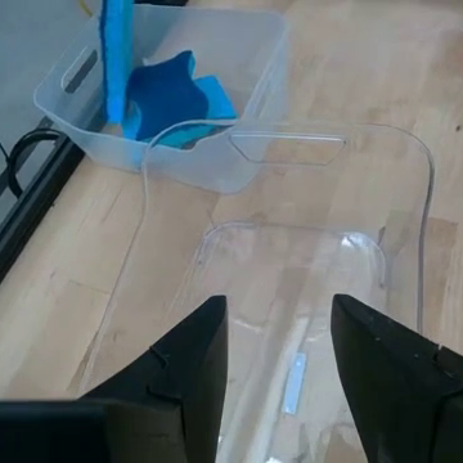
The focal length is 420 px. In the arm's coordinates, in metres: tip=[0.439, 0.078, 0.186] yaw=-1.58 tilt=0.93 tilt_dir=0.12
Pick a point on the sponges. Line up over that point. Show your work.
Sponges: at (176, 95)
Where the gripper would land: (303, 422)
Gap right in the picture: about -0.084 m
Gap up in the picture: about 0.253 m
Picture right, in the arm's axes = (cos(yaw), sin(yaw)) = (cos(-1.58), sin(-1.58)) = (-0.009, -1.000)
Picture up, in the arm's axes = (-sin(yaw), cos(yaw)) = (1.000, -0.009)
Move = gap right * picture right + gap up * picture up = -0.084 * (-0.009, -1.000) + 0.253 * (1.000, -0.009) = (0.254, 0.082) m
New position = tip + move = (0.439, 0.078) + (0.254, 0.082) = (0.693, 0.160) m
Length of the move = sqrt(0.254^2 + 0.082^2) = 0.267 m
Already lined up (within 0.02 m)? 0.267 >= 0.02, so no
